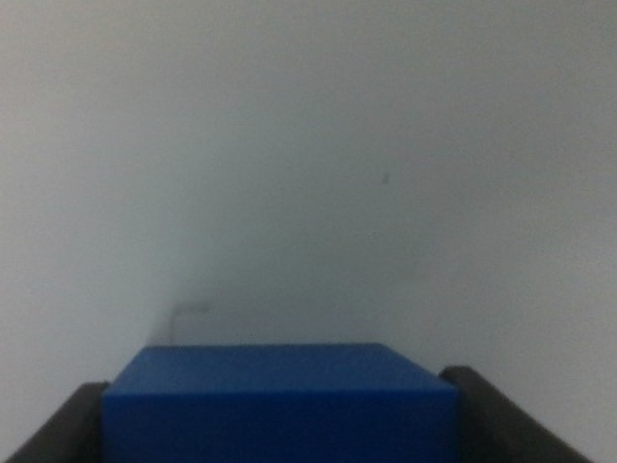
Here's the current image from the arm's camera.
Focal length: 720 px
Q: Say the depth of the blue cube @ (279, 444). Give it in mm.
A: 104
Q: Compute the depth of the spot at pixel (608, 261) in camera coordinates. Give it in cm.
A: 17
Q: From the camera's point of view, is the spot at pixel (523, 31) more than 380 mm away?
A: No.
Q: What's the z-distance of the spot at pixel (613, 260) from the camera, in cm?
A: 17
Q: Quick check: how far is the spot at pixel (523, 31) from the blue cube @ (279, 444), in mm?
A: 116
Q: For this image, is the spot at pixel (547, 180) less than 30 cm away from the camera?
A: Yes.
